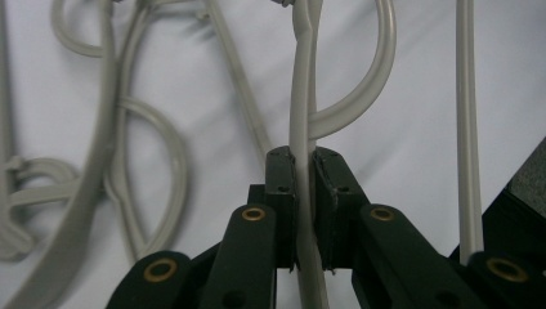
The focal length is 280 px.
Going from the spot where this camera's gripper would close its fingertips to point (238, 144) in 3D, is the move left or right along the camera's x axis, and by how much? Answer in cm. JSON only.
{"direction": "left", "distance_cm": 3.4}

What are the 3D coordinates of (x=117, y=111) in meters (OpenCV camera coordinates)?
(-0.113, -0.031, 0.201)

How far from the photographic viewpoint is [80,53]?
0.217 m

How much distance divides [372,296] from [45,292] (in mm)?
183

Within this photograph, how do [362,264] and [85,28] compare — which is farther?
[85,28]

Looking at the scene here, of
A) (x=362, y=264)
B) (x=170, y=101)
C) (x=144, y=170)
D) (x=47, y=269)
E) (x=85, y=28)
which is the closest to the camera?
(x=362, y=264)

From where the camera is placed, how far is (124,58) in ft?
0.720

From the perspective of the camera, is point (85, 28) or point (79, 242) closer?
point (79, 242)

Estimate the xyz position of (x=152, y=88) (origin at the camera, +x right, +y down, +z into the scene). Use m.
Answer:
(-0.095, -0.052, 0.219)

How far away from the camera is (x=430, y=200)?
0.185m

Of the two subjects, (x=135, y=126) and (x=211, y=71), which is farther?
(x=211, y=71)

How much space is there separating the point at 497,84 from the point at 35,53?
0.381m

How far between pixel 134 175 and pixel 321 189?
0.495ft

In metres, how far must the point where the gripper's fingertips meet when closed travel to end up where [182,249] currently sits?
0.101

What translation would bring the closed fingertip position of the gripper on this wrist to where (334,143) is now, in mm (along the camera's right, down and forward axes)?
(34, -15, 87)

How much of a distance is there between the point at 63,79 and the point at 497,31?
0.370m

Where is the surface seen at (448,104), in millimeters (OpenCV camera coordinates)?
(136, -38, 215)

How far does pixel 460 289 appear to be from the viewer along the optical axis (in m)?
0.049

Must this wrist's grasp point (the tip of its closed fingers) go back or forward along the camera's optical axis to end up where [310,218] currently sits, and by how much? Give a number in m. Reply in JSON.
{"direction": "back", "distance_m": 0.024}

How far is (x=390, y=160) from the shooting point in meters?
0.196

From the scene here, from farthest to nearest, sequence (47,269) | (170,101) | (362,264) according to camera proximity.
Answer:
(170,101), (47,269), (362,264)

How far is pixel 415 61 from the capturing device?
232mm

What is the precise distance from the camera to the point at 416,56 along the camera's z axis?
23.4cm

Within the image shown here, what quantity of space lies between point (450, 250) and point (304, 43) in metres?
0.157

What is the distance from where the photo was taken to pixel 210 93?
218mm

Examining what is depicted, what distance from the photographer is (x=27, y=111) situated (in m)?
0.211

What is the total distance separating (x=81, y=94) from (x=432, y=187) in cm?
26.8
